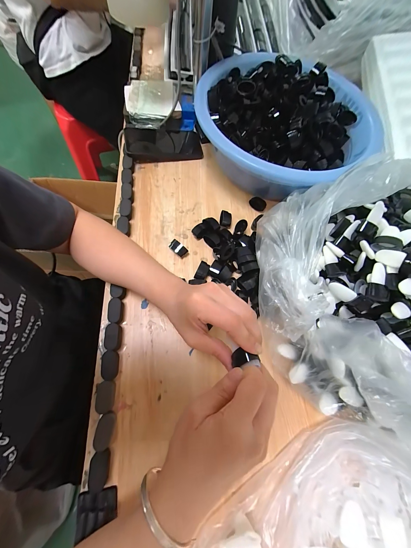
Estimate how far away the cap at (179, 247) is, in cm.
36.3
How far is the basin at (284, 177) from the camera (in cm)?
42.0
